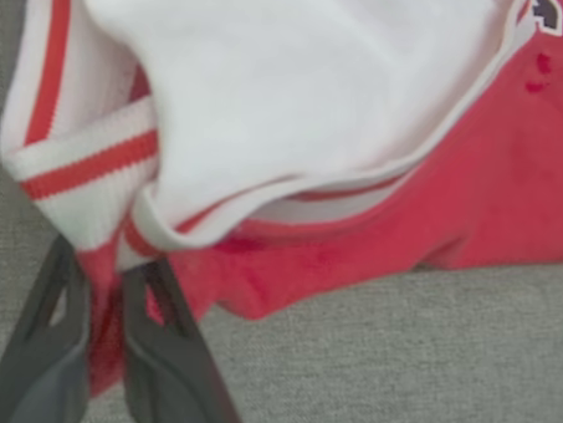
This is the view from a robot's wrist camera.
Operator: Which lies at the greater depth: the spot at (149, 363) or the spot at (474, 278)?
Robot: the spot at (474, 278)
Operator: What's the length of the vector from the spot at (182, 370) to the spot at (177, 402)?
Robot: 0.5cm
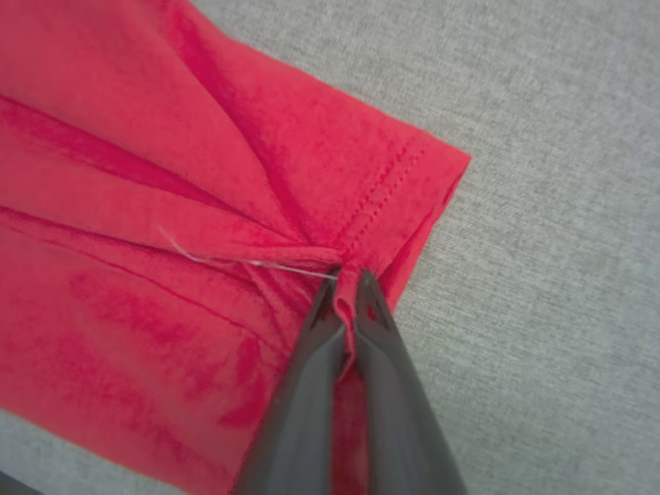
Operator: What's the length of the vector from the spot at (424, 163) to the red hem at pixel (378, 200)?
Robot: 1.7cm
